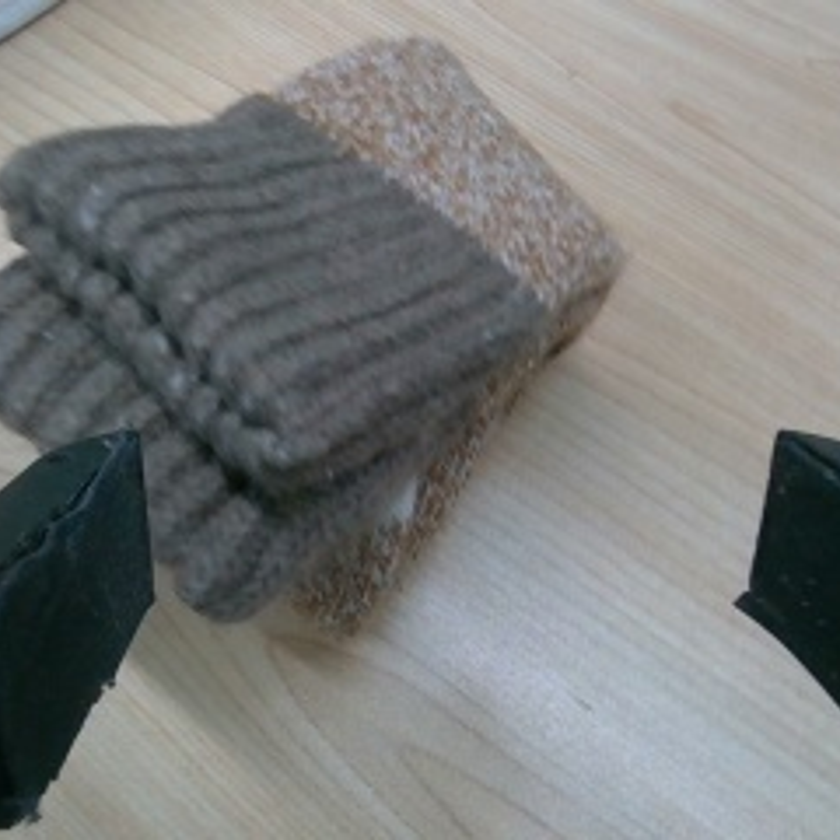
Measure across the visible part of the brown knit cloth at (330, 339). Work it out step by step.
Real size ≈ 9.7 cm
Edges: (105, 130), (466, 466)
Apparent size = √((466 - 105)² + (466 - 130)²) = 493 px
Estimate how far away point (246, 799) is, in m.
0.16
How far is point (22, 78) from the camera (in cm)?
25.4
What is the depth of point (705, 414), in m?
0.21
